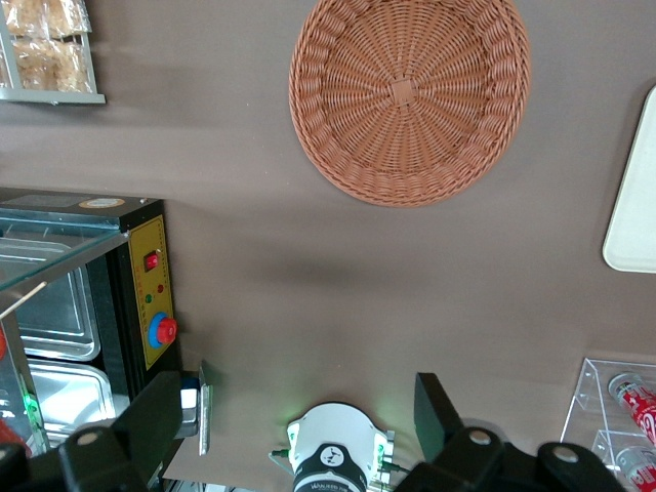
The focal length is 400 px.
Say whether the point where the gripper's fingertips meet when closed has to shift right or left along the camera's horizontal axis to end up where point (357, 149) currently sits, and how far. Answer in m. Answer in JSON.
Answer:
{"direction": "right", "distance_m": 0.050}

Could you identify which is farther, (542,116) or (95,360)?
(95,360)

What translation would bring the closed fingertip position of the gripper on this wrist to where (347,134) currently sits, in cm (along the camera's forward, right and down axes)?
(39.5, 3.6, -21.6)

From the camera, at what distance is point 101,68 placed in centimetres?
58.1

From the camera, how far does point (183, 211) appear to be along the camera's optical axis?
2.113ft

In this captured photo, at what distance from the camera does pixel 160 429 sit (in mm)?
131

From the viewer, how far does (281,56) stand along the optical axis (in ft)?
1.79

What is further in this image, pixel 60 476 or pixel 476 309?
pixel 476 309

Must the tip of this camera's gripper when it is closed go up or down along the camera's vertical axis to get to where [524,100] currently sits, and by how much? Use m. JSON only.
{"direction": "up", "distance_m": 0.234}

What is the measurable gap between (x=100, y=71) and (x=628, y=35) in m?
0.71

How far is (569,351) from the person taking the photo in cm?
64.4

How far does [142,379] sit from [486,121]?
638 mm

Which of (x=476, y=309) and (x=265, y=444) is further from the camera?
(x=265, y=444)

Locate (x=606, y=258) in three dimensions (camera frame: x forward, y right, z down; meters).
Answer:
(0.581, 0.405, 0.011)

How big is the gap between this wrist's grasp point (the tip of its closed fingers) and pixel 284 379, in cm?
60.7

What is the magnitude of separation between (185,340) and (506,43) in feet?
2.25

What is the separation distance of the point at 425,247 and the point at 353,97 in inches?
9.66

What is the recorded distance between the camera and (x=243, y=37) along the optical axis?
1.784 feet

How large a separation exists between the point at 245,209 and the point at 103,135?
0.816 ft

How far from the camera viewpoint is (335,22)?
1.641ft

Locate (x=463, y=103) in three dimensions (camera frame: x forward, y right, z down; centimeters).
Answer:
(52.7, 17.7, -19.8)

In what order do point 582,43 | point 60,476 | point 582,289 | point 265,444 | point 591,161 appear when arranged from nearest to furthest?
point 60,476
point 582,43
point 591,161
point 582,289
point 265,444

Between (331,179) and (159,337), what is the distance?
0.38 metres

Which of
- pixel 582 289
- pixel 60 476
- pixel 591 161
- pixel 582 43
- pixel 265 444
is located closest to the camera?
pixel 60 476

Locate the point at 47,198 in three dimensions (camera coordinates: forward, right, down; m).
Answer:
(0.614, -0.440, -0.083)

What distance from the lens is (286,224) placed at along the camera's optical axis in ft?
2.07

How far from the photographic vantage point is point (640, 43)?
490mm
